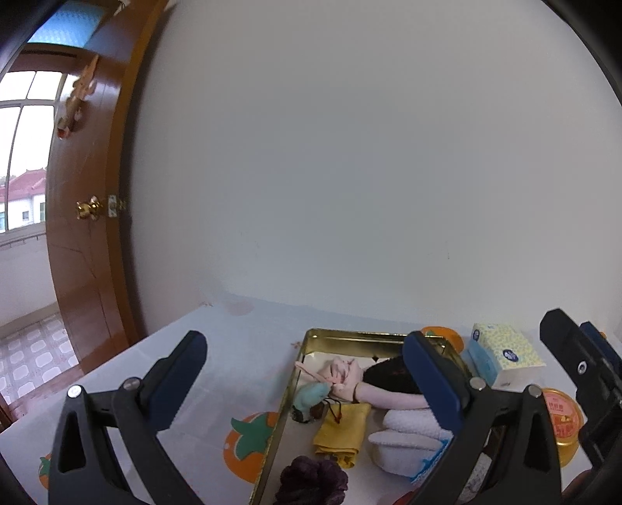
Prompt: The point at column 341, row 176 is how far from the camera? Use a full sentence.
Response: The z-distance from the camera to the point at column 341, row 176 is 15.2 inches.

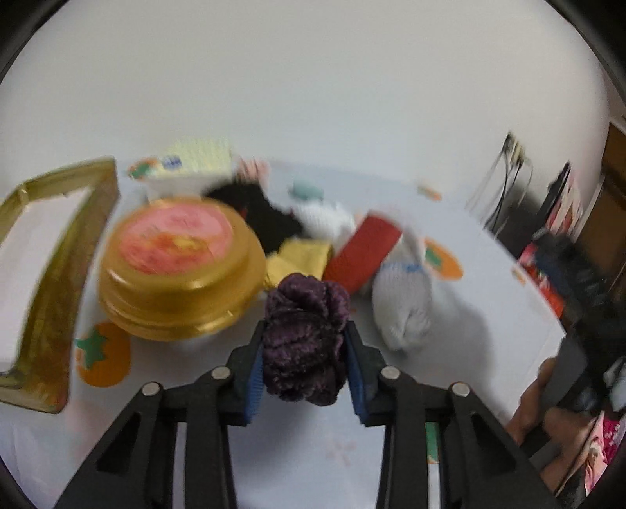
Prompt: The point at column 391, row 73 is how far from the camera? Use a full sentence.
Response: The z-distance from the camera to the point at column 391, row 73 is 12.9 inches.

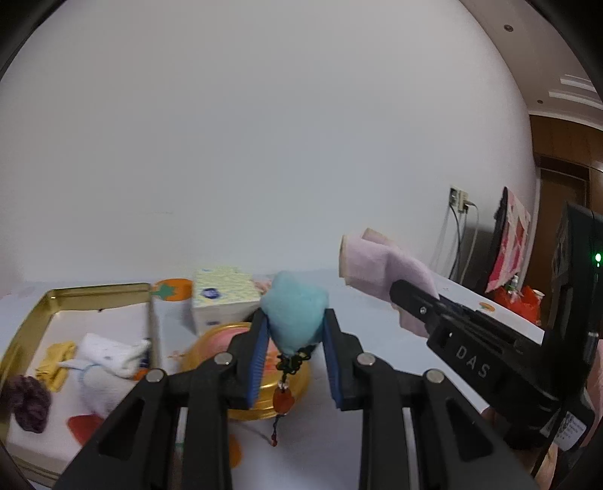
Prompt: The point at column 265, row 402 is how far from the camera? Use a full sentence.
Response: The z-distance from the camera to the point at column 265, row 402 is 5.9 inches.

